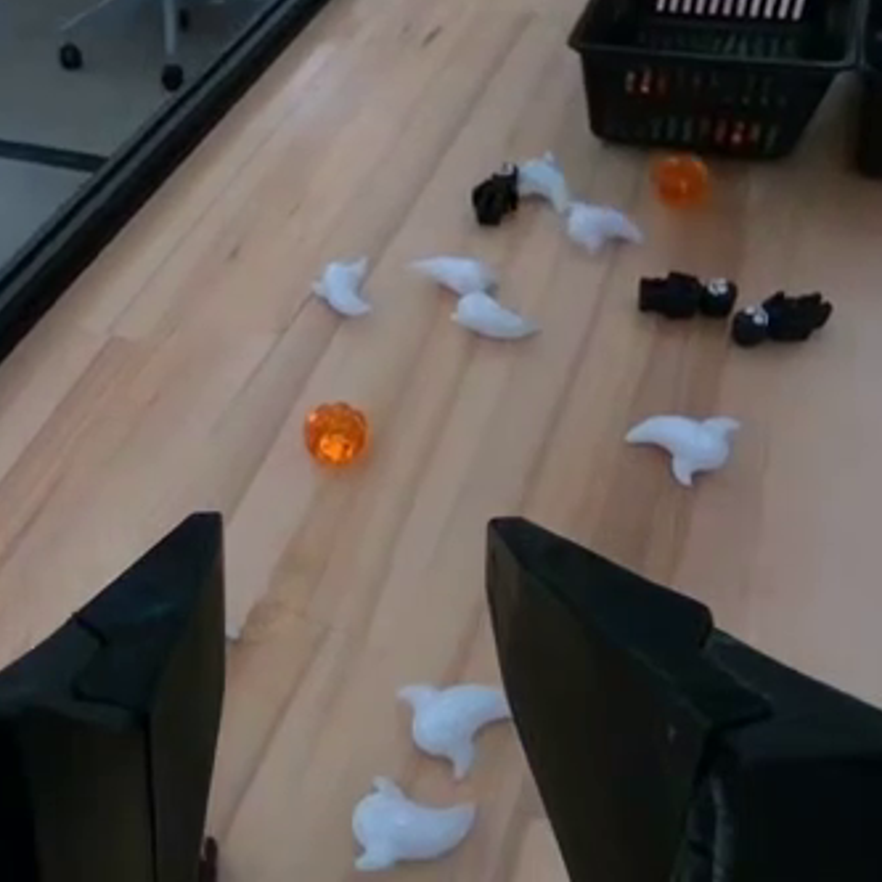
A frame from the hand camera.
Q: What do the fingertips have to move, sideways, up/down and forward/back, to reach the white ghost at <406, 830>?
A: right by 13 mm, down by 120 mm and forward by 73 mm
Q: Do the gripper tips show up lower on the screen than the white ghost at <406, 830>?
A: no
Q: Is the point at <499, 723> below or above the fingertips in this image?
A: below
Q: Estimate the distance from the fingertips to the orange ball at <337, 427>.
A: ~194 mm
